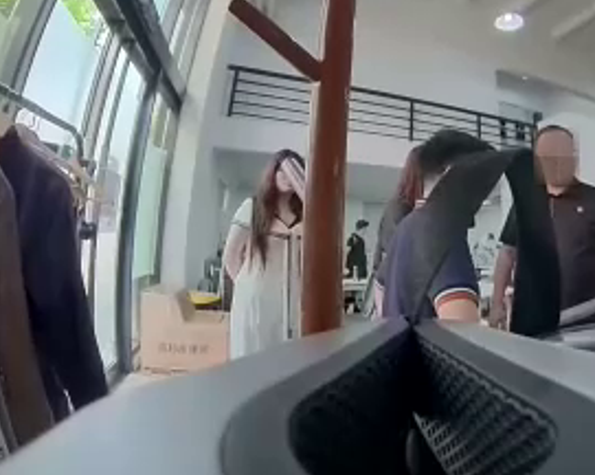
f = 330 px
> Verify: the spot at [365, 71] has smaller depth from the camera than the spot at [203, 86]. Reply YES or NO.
NO
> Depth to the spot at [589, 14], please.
approx. 3.43m
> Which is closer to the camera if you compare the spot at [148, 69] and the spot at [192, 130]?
the spot at [148, 69]
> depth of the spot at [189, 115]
approx. 3.68m
